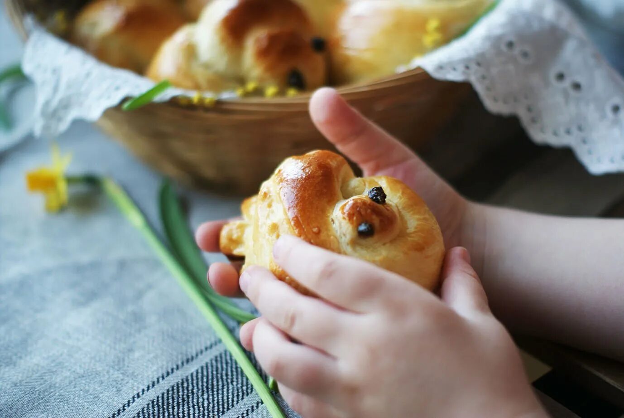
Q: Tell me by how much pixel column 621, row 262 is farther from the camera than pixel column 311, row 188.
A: About 2.2 inches
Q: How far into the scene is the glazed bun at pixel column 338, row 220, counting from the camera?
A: About 11.5 inches
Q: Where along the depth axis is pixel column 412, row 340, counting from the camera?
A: About 10.6 inches
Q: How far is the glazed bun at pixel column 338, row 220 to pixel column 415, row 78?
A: About 5.9 inches
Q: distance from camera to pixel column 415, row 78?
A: About 16.2 inches
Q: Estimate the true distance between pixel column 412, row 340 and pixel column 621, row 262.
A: About 5.5 inches
